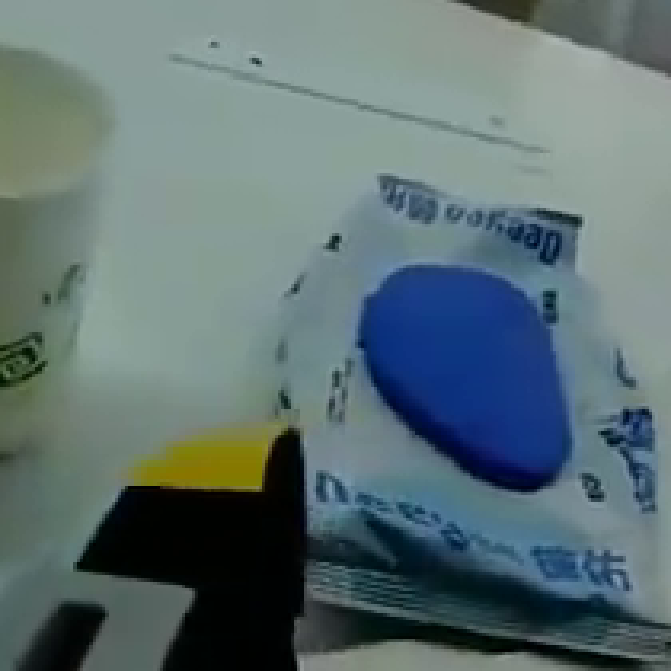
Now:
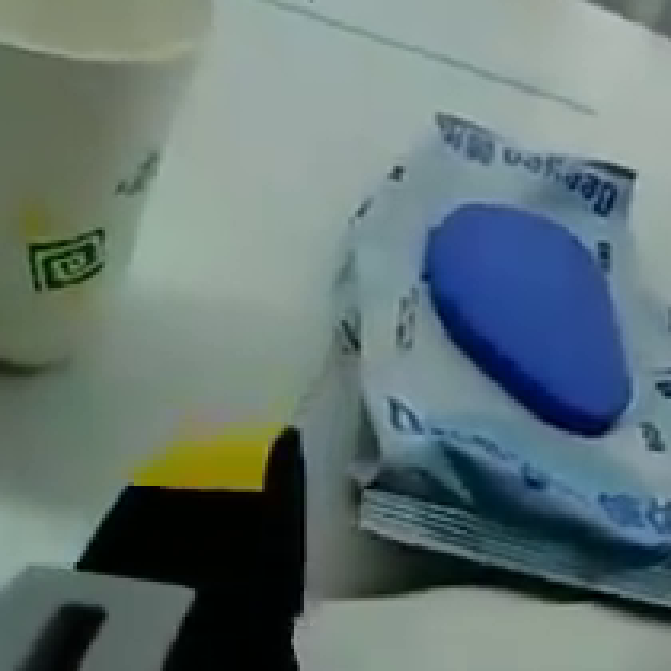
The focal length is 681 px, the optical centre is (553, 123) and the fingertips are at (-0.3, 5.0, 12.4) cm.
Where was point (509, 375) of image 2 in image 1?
[444, 436]
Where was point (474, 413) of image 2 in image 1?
[405, 478]
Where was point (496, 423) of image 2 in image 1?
[428, 486]
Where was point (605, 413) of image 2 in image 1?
[543, 468]
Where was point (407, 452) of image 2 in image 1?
[330, 523]
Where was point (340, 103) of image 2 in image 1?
[285, 172]
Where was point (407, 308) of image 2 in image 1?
[339, 381]
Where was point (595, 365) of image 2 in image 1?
[534, 419]
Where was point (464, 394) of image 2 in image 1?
[397, 460]
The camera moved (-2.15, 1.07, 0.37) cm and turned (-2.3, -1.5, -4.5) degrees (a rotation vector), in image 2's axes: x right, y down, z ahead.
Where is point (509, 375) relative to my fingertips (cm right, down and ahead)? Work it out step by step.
In image 1: (444, 436)
Lens distortion: too large to triangulate
Depth by eye ≈ 18.1 cm
Right of the camera ≈ -1.2 cm
Down from the camera ≈ 7.0 cm
Offset = (right, down, depth) - fingertips = (-1.2, 7.0, 18.1) - (-0.3, 5.0, 12.4) = (-0.9, 2.0, 5.7) cm
Between the fingers? no
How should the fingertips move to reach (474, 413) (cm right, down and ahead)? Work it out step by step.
In image 1: (405, 478)
Lens distortion: too large to triangulate
Depth by eye ≈ 15.8 cm
Right of the camera ≈ -2.0 cm
Down from the camera ≈ 7.2 cm
Offset = (right, down, depth) - fingertips = (-2.0, 7.2, 15.8) - (-0.3, 5.0, 12.4) = (-1.7, 2.2, 3.4) cm
Between the fingers? no
